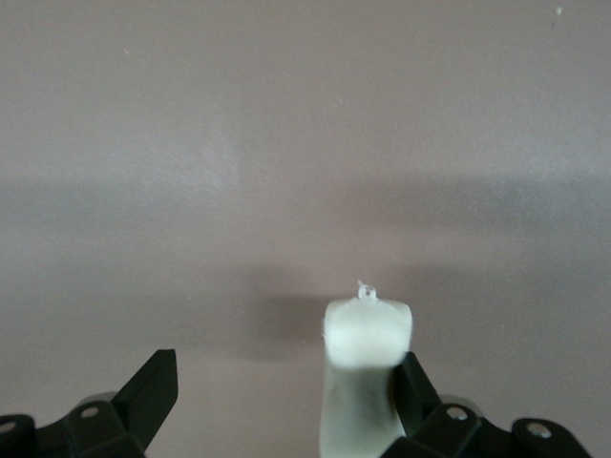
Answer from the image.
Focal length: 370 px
Which of the two, the point at (370, 291) or the point at (380, 333), is further from the camera?

The point at (370, 291)

Taking depth into account, what's the distance between the point at (151, 160) and the point at (380, 333)?

~18.8 cm

Is the point at (369, 435) set back farther from the camera than the point at (138, 147)? Return a boolean.

False

